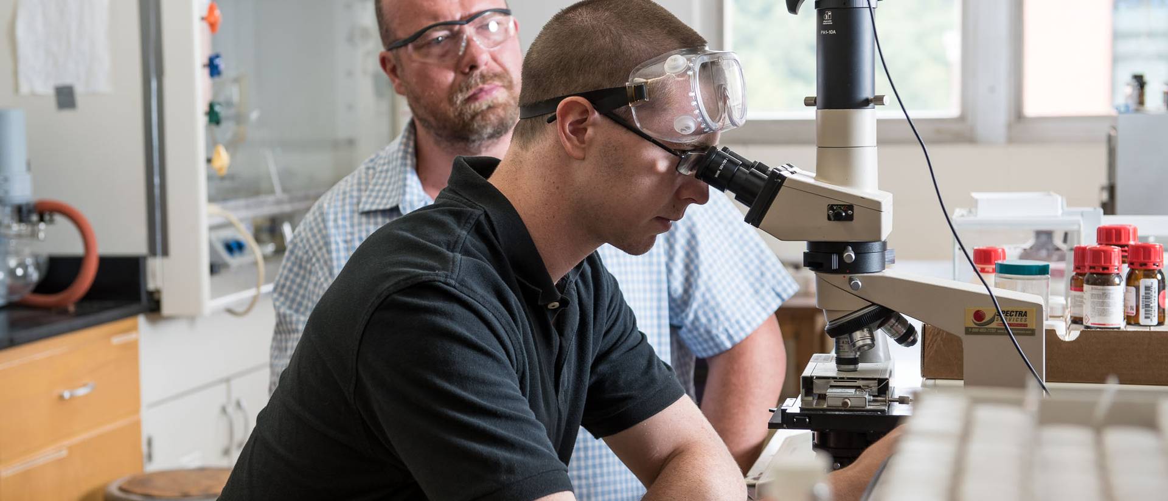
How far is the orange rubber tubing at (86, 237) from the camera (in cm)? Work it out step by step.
Endpoints: (66, 202), (48, 308)
Physical size: about 27.4 cm
Apparent size = sqrt((66 - 48)^2 + (308 - 202)^2) = 108 px
Focal length: about 1100 px
Depth = focal length * physical size / apparent size = 1100 * 27.4 / 108 = 279.1 cm
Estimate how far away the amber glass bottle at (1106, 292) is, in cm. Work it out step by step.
Endpoints: (1104, 245), (1104, 329)
Physical size: about 10.4 cm
Apparent size = 329 - 245 = 84 px
Depth = focal length * physical size / apparent size = 1100 * 10.4 / 84 = 136.2 cm
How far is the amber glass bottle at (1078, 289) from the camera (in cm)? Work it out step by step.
Endpoints: (1079, 244), (1074, 324)
Physical size: about 10.2 cm
Apparent size = sqrt((1079 - 1074)^2 + (324 - 244)^2) = 80 px
Depth = focal length * physical size / apparent size = 1100 * 10.2 / 80 = 140.2 cm
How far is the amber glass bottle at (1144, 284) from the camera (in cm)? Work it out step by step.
Endpoints: (1145, 242), (1145, 326)
Physical size: about 10.6 cm
Apparent size = 326 - 242 = 84 px
Depth = focal length * physical size / apparent size = 1100 * 10.6 / 84 = 138.8 cm
